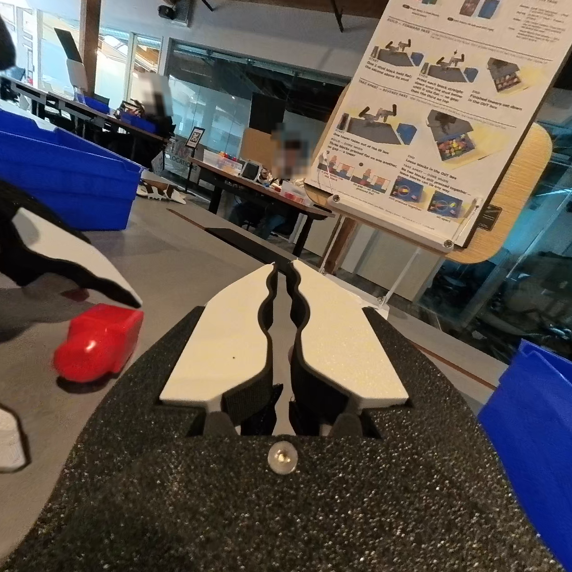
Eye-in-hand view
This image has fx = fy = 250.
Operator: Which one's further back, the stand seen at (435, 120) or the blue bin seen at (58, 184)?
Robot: The stand
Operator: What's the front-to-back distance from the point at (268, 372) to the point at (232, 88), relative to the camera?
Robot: 4255 mm
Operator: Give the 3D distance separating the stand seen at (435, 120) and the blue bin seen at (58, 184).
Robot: 548 mm
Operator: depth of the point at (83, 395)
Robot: 149 mm
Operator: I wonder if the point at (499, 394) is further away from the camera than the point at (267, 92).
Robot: No
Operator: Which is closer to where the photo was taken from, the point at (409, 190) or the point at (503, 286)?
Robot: The point at (409, 190)
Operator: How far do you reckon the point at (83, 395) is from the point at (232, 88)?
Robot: 5517 mm
